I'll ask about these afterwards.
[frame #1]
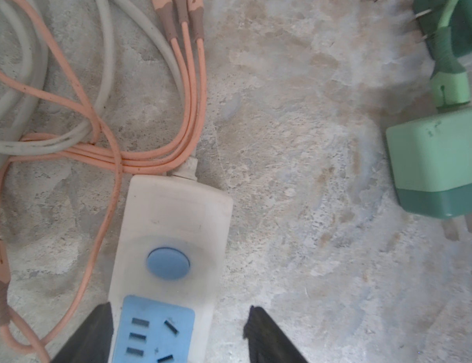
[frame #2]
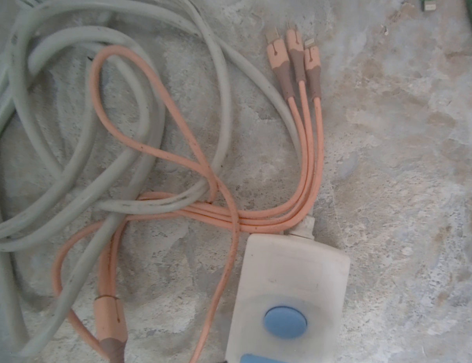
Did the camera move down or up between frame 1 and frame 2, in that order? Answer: up
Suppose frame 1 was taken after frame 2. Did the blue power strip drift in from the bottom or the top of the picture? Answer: the bottom
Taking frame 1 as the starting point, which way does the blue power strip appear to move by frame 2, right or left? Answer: right
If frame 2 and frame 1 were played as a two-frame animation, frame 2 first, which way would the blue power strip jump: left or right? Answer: left
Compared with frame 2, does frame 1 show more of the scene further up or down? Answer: down
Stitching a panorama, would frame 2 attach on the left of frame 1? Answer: yes
